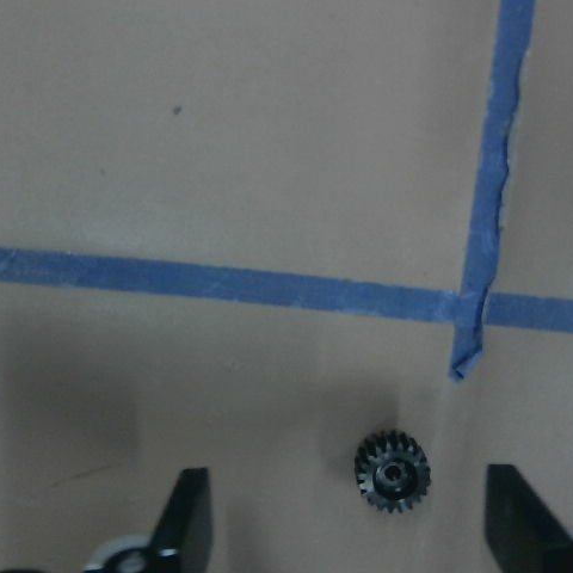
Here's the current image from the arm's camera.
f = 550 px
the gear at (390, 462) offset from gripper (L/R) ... right: 1.4 centimetres
